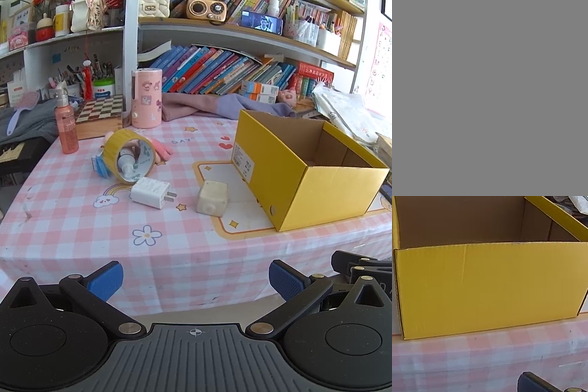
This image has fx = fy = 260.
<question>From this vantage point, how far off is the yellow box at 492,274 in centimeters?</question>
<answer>26.6</answer>
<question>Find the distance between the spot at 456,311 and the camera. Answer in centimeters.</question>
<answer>28.2</answer>
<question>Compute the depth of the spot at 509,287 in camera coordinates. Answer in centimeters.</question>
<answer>28.4</answer>
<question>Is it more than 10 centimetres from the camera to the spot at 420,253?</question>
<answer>Yes.</answer>
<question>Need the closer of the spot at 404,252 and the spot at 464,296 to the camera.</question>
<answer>spot at 404,252</answer>
